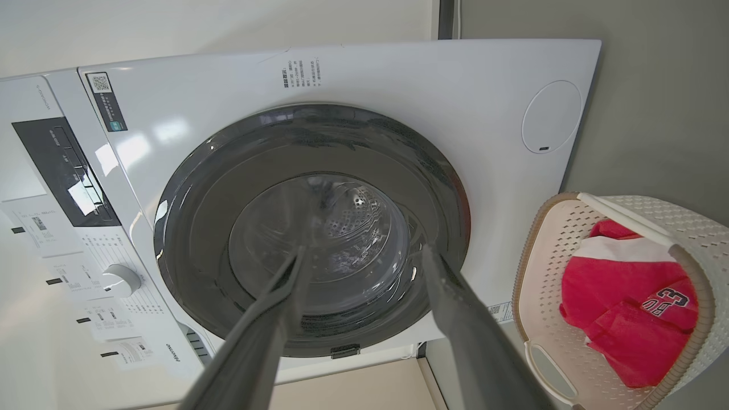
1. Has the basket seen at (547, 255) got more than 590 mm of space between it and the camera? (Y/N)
N
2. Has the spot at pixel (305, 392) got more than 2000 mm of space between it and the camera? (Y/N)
N
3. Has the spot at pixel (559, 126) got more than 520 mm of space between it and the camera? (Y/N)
N
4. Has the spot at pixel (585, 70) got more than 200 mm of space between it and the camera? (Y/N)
Y
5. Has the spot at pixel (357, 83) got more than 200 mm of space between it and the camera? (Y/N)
Y
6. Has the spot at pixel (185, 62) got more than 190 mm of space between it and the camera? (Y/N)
Y
